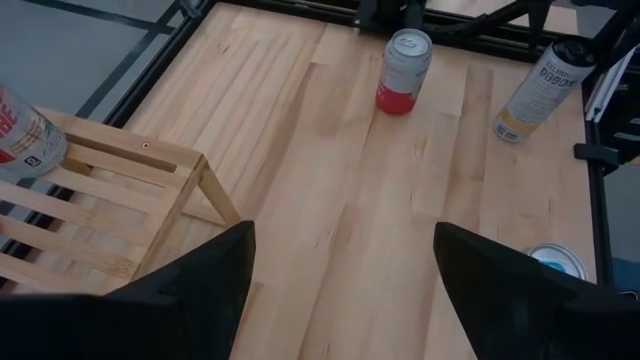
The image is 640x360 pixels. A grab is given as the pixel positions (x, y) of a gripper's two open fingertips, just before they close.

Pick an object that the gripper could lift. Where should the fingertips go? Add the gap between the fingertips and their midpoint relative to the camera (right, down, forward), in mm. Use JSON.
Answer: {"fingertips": [[375, 54], [435, 68]], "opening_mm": 88, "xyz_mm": [121, -176, 468]}

